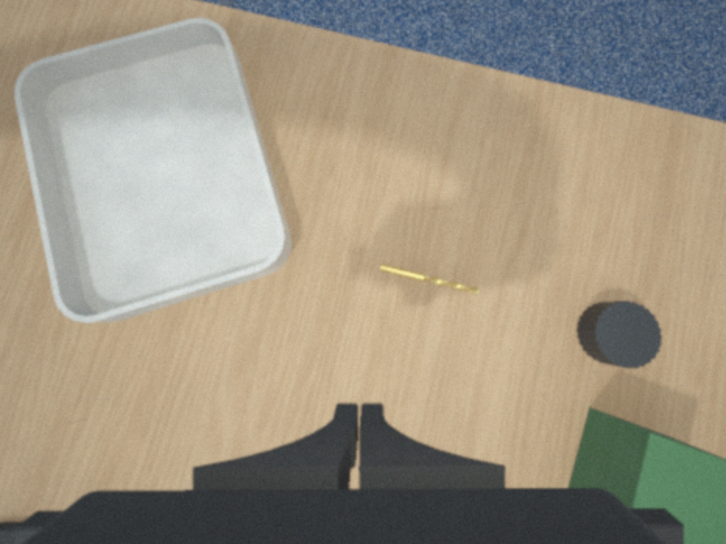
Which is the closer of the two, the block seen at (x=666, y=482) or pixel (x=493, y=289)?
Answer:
The block seen at (x=666, y=482)
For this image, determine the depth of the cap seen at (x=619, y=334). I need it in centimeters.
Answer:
24.7 centimeters
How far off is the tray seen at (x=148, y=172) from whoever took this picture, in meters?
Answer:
0.284 meters
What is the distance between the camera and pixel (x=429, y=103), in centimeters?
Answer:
29.1 centimeters
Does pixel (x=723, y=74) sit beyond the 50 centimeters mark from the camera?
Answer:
Yep
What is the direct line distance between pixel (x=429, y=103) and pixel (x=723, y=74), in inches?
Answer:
64.8 inches
